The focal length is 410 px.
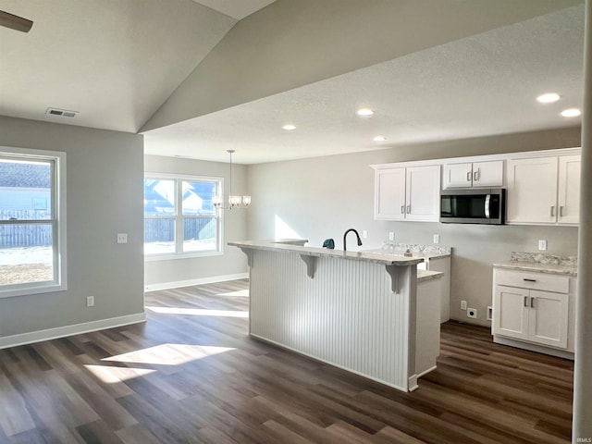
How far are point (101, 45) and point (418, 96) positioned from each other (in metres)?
2.73

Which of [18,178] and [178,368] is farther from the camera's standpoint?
[18,178]

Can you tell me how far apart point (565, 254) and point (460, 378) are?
6.85 ft

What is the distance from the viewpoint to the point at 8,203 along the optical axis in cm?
450

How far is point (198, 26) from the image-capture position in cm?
356

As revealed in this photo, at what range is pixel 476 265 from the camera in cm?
528

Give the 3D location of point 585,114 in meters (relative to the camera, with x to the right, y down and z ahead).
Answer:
(1.08, -0.40, 1.51)

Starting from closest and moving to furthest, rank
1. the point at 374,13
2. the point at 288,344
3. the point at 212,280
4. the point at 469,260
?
the point at 374,13, the point at 288,344, the point at 469,260, the point at 212,280

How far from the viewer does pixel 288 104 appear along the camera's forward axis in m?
3.57

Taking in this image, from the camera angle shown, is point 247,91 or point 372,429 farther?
point 247,91

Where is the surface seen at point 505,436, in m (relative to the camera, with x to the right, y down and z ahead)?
(1.40, 1.43, 2.71)

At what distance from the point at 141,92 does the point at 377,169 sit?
3296mm

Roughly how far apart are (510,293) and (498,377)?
3.79ft

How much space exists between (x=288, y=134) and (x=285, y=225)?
10.6 ft

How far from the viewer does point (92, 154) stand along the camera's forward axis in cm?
495

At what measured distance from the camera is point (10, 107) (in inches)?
164

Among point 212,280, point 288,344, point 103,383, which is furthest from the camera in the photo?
point 212,280

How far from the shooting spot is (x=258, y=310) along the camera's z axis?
4.73m

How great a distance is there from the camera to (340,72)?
2.78 m

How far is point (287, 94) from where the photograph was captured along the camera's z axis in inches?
128

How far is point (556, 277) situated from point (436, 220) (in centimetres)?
151

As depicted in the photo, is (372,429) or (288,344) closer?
(372,429)

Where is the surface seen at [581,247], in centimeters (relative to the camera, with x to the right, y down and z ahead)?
(106, 9, 151)
